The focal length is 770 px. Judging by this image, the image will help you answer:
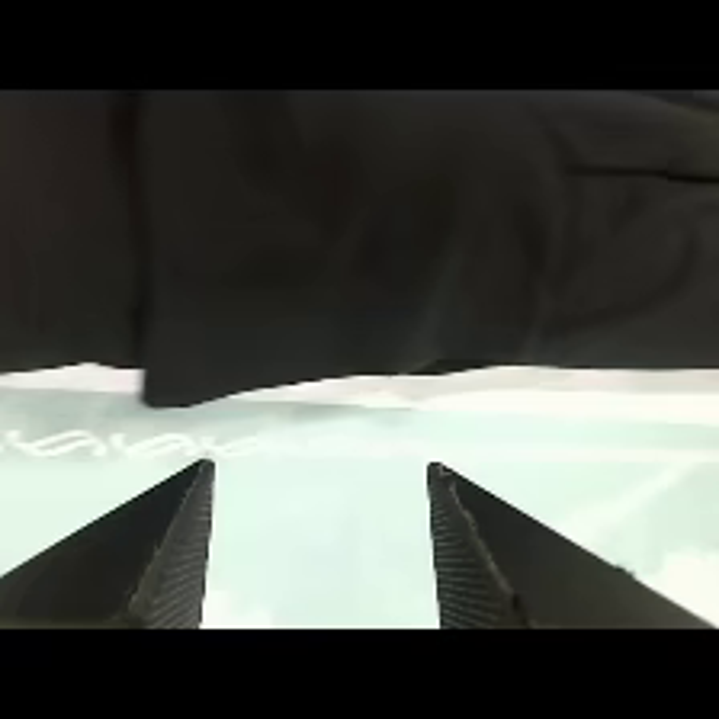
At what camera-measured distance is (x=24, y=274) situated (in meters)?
0.248

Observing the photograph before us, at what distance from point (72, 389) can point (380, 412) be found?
12.9cm

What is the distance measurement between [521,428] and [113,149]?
226mm

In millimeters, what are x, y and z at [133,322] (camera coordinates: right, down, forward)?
(-69, -17, 265)

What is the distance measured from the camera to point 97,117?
252 mm

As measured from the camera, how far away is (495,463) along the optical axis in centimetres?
36.8

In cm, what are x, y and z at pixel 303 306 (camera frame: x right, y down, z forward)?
(-1.2, -2.4, 28.3)

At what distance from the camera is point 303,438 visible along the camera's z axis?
317 mm

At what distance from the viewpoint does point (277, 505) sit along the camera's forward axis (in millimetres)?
314

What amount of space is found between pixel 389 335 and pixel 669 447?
0.211 metres

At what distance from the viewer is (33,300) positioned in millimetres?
251

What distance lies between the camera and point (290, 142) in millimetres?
277

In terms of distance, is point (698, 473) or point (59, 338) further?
point (698, 473)

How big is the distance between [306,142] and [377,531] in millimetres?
167

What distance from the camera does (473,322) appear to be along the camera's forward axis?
1.060 feet

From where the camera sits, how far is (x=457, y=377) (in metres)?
0.351

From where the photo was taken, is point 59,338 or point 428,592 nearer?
point 59,338

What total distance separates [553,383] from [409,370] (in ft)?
0.302

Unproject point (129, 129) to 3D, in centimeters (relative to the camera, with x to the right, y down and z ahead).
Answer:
(-6.8, -8.0, 25.4)

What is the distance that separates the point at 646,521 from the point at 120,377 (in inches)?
11.84
